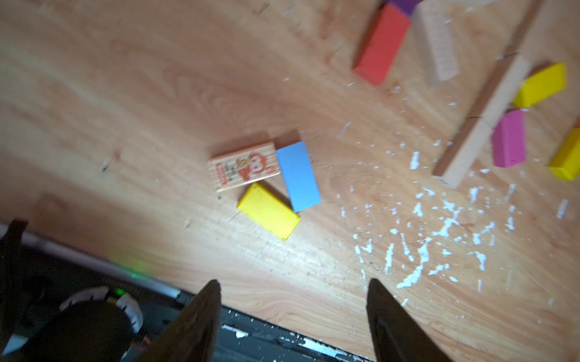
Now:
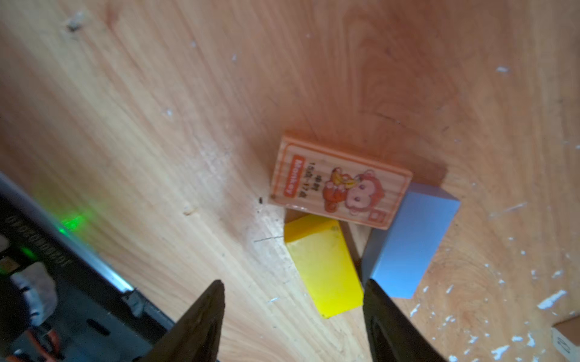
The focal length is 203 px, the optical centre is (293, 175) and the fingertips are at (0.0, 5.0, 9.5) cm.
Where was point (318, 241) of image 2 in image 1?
[252, 198]
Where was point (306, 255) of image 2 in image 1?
[252, 209]
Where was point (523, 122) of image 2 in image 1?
[314, 91]
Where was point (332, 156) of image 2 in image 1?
[232, 155]
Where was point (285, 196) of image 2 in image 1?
[222, 185]
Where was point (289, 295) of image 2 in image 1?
[266, 243]
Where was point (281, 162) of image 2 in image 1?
[211, 170]
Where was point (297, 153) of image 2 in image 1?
[216, 162]
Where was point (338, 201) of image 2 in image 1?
[248, 173]
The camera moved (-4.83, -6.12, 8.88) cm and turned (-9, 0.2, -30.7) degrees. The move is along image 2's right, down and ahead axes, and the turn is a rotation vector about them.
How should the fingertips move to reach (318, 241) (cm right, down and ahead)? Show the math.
In image 1: (252, 198)
Lens distortion: small
Corrected for the turn = (252, 198) rotated by (9, -0.2, 30.7) degrees = (254, 143)
Parallax in y = 143 - 241 = -98 px
Pixels from centre = 143 - 175 = -32 px
Depth = (focal length * move down - pixels from centre * move ahead) / parallax = (203 * (-6.12) - (-32) * 8.88) / (-98) = (-1242.36 - (-284.16)) / (-98) = -958.2 / (-98) = 9.8 cm
Right of the camera ≈ 1.2 cm
Down from the camera ≈ 3.0 cm
From the fingertips = (right, down, depth) - fingertips = (1.2, 3.0, 9.8) - (0.0, 5.0, 9.5) = (1.2, -2.0, 0.3) cm
Between the fingers? maybe
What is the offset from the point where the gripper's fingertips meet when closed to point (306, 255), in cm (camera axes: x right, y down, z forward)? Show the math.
In image 1: (252, 209)
Lens distortion: small
Corrected for the turn = (252, 209) rotated by (9, -0.2, 30.7) degrees = (248, 153)
Parallax in y = 153 - 255 = -102 px
Pixels from centre = 153 - 175 = -22 px
Depth = (focal length * move down - pixels from centre * move ahead) / parallax = (203 * (-6.12) - (-22) * 8.88) / (-102) = (-1242.36 - (-195.36)) / (-102) = -1047 / (-102) = 10.3 cm
Right of the camera ≈ 0.7 cm
Down from the camera ≈ 3.8 cm
From the fingertips = (right, down, depth) - fingertips = (0.7, 3.8, 10.3) - (0.0, 5.0, 9.5) = (0.7, -1.2, 0.8) cm
Between the fingers? maybe
